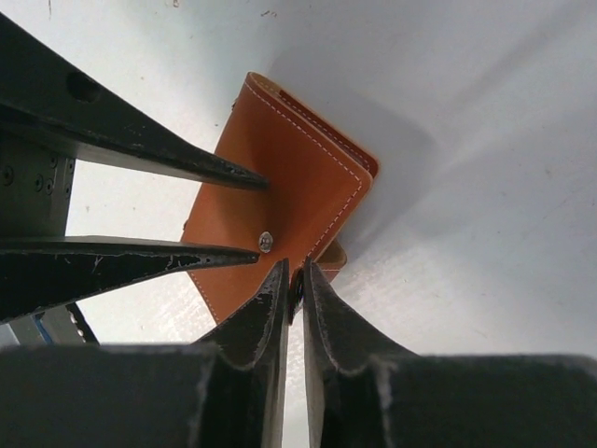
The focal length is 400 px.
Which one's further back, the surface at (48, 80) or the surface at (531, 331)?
the surface at (531, 331)
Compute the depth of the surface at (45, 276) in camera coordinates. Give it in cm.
~10.4 cm
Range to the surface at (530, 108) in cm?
~13.3 cm
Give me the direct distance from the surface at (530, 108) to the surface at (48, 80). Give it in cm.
~14.4 cm
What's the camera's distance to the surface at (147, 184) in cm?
~24.9 cm
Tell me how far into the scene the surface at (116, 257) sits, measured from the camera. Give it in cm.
~12.0 cm
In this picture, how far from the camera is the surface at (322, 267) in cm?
~17.3 cm
